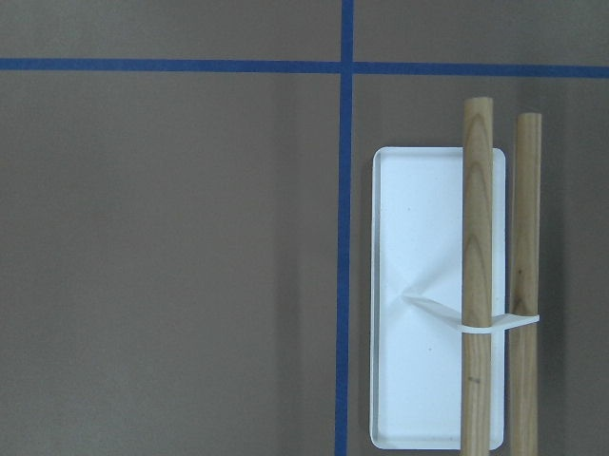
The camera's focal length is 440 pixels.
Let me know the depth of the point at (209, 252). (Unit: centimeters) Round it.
36
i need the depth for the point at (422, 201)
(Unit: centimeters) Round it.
36
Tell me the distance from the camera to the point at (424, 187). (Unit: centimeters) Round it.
36
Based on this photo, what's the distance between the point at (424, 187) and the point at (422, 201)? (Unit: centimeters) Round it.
1
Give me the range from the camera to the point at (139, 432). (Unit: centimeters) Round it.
36
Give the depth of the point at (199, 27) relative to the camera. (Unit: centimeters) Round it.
36
